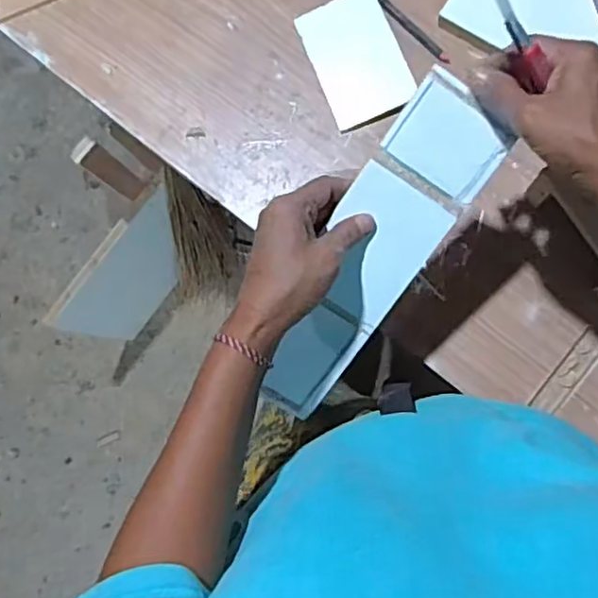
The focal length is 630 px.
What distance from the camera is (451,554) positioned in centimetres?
26.8

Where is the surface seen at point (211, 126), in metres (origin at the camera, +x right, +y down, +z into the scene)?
(-0.085, -0.166, 0.607)

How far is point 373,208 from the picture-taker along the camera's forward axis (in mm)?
429

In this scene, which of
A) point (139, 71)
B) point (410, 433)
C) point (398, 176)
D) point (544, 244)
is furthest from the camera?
point (139, 71)

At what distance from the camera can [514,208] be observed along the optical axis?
1.853ft

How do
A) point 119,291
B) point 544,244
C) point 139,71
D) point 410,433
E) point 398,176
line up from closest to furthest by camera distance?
point 410,433 < point 398,176 < point 544,244 < point 139,71 < point 119,291

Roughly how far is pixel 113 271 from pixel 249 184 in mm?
809

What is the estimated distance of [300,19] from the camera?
1.993 feet

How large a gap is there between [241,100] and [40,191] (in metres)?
1.012

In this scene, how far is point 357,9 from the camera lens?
1.975 ft

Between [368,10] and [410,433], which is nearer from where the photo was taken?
[410,433]

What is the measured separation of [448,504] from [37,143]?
142.6 cm

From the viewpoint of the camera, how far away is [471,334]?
0.552 m

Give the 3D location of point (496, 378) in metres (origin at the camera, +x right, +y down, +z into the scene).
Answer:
(0.170, 0.068, 0.545)

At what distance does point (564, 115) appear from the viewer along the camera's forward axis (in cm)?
35.4

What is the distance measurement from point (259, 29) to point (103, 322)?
2.928ft

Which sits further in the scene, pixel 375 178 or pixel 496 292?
pixel 496 292

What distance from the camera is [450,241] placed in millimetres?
565

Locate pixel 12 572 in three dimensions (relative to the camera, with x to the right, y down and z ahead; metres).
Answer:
(-0.610, 0.582, 1.359)

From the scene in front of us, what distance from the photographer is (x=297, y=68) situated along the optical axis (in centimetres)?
60.3

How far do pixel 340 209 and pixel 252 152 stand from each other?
0.202 m

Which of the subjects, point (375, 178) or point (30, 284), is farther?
point (30, 284)

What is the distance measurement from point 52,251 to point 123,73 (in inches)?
35.83
